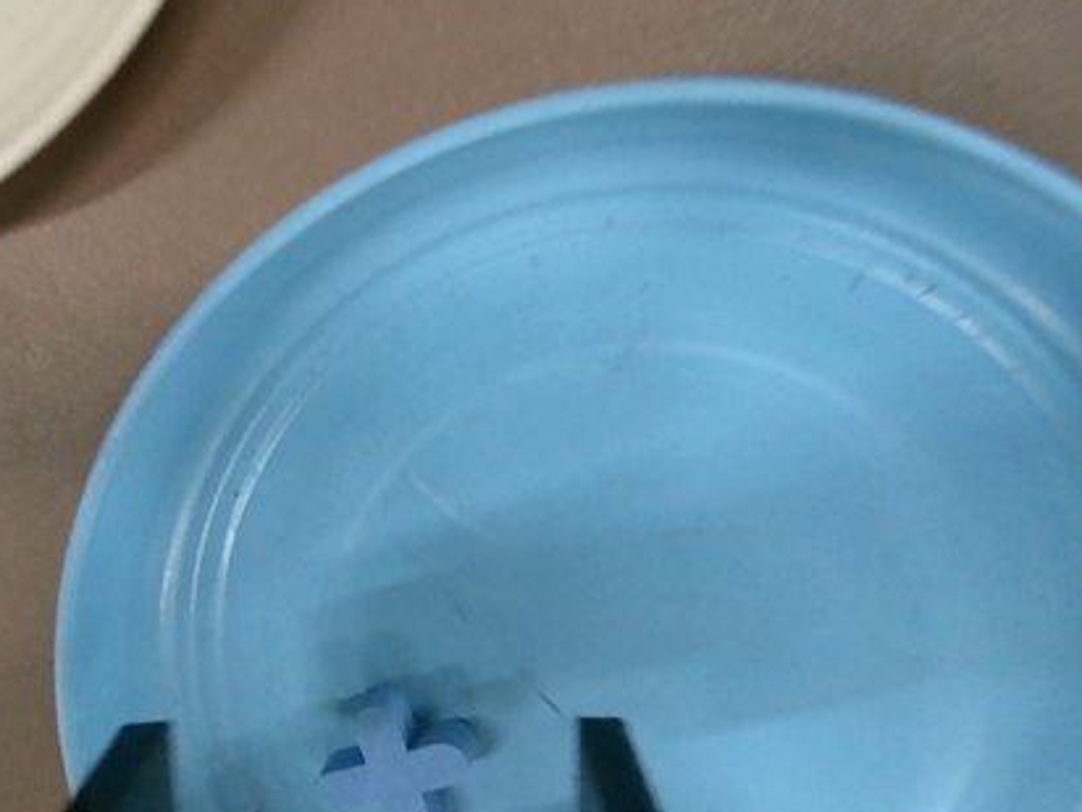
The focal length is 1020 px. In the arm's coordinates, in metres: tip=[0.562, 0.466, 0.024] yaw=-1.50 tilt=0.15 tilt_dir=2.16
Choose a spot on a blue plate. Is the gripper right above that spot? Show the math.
Blue plate: at (762, 421)
Going straight down, the gripper lands at: (392, 702)
Error right in the picture ~ 0.063 m
Error up in the picture ~ 0.052 m
Picture right, in the arm's axes = (cos(yaw), sin(yaw)) = (cos(-1.50), sin(-1.50)) = (0.071, -0.997)
Picture up, in the arm's axes = (-sin(yaw), cos(yaw)) = (0.997, 0.071)
Move = error right * picture right + error up * picture up = 0.063 * (0.071, -0.997) + 0.052 * (0.997, 0.071) = (0.056, -0.059) m
New position = tip + move = (0.562, 0.466) + (0.056, -0.059) = (0.618, 0.407) m
Distance to move = sqrt(0.056**2 + (-0.059)**2) = 0.081 m
Lined up (within 0.02 m)? 0.081 >= 0.02, so no
